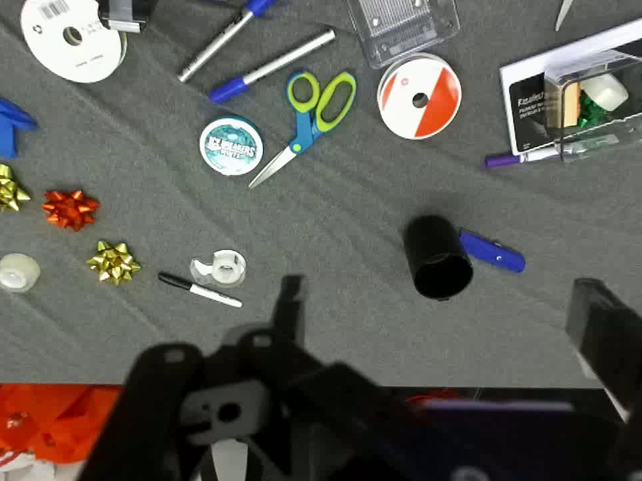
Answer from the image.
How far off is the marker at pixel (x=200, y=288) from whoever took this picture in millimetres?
791 mm

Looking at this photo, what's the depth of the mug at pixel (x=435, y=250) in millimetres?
651 mm

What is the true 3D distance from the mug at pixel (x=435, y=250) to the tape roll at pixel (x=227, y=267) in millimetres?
321 mm

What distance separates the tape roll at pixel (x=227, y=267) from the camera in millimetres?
768 mm

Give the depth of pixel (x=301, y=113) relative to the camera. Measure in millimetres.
616 mm

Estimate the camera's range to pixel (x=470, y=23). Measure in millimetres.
561 mm

